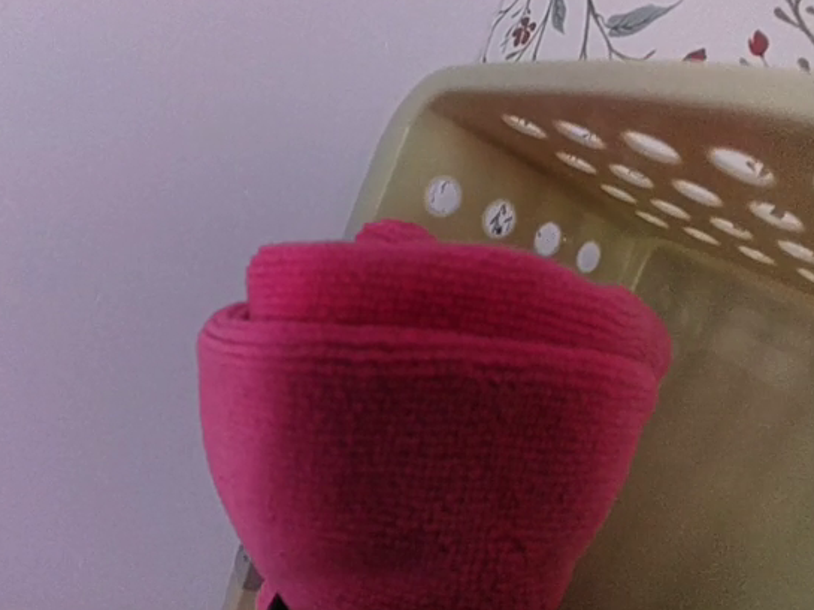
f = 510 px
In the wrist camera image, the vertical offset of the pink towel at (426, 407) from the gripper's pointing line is 52 millimetres up.
